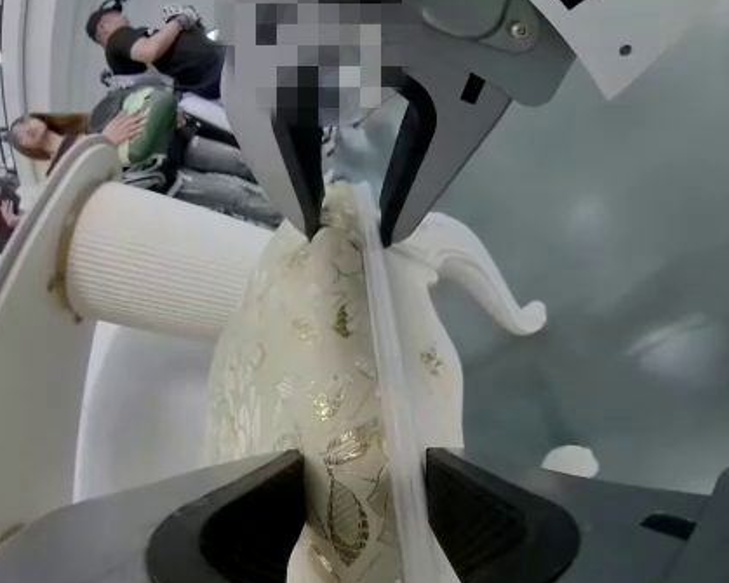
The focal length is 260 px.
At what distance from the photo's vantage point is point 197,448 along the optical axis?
0.58 meters

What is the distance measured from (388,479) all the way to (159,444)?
0.81 m

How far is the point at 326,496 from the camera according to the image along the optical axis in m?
0.08

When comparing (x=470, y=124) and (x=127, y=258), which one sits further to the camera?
(x=127, y=258)

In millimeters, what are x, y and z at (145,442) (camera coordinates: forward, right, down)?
(510, -602, 396)

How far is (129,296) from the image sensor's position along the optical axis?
35.9cm

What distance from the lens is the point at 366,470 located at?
3.09 inches

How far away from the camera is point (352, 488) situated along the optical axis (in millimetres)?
77

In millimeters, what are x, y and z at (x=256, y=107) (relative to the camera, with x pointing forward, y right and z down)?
(92, -42, -76)

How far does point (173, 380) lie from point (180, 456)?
22.9 cm

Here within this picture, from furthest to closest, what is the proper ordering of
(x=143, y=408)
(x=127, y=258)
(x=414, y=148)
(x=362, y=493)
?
(x=143, y=408) > (x=127, y=258) > (x=414, y=148) > (x=362, y=493)

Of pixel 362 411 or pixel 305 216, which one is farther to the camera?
pixel 305 216

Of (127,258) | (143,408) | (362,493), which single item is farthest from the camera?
(143,408)

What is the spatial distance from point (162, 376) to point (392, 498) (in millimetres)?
856

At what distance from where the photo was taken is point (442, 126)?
9.5 cm

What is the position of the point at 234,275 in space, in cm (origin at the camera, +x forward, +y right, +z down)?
(45.2, -23.8, -3.3)

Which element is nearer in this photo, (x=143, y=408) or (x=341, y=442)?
(x=341, y=442)

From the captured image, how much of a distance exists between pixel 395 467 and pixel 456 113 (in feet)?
0.43

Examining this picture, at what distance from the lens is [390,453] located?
0.264ft

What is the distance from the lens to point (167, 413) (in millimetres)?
590

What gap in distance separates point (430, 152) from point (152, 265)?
0.47 m

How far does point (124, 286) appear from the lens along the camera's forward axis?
349mm

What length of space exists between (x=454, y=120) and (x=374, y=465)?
0.13 m
